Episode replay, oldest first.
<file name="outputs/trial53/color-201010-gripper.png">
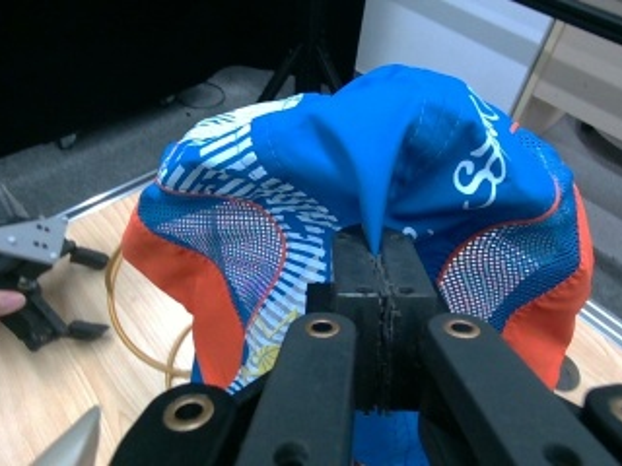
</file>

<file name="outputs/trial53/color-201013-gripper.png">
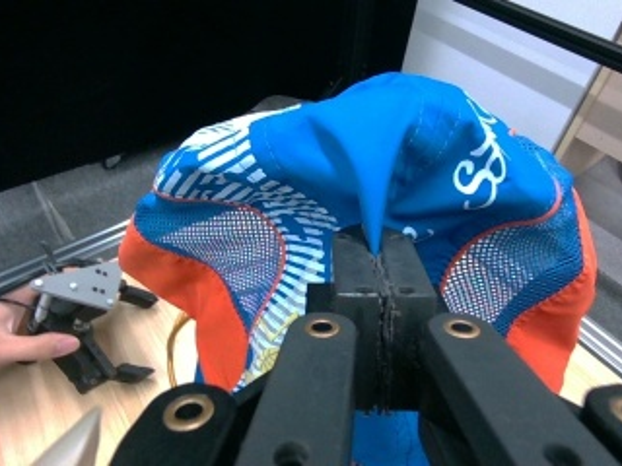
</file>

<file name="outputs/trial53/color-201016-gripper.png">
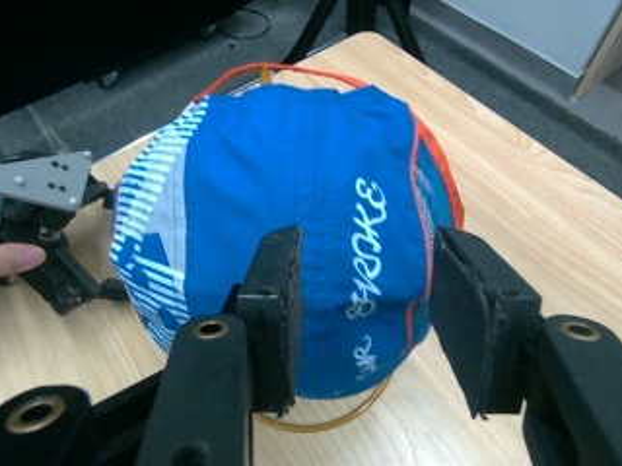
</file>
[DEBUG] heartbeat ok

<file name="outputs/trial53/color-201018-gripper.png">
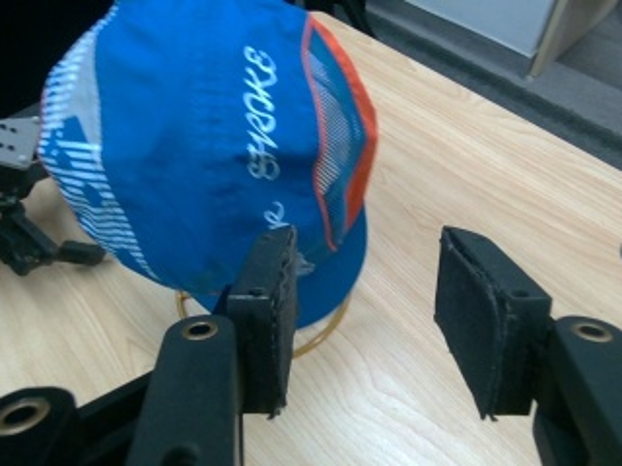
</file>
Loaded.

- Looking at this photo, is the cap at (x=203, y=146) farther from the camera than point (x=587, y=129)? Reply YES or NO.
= NO.
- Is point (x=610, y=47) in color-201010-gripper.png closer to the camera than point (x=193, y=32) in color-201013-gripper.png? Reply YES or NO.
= YES.
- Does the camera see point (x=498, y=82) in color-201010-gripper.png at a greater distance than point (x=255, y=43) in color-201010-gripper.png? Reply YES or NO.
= NO.
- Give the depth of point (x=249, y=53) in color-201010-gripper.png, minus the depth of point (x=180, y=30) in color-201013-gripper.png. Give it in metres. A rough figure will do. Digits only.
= 0.4
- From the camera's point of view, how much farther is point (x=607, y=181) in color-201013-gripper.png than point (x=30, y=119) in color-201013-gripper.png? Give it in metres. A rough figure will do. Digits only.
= 0.4
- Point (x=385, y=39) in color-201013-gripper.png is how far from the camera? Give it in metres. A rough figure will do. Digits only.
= 1.5
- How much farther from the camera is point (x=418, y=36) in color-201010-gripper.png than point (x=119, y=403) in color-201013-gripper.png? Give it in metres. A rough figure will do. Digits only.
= 1.0
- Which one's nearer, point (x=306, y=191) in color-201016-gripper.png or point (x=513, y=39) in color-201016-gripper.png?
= point (x=306, y=191) in color-201016-gripper.png
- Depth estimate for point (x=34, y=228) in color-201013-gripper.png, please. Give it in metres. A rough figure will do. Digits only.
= 1.4
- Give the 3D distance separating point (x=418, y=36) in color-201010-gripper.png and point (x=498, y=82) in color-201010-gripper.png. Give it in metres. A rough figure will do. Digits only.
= 0.3
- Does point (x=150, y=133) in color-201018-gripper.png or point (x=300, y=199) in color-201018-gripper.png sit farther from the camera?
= point (x=300, y=199) in color-201018-gripper.png
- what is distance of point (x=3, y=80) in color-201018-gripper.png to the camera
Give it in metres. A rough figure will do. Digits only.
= 1.2
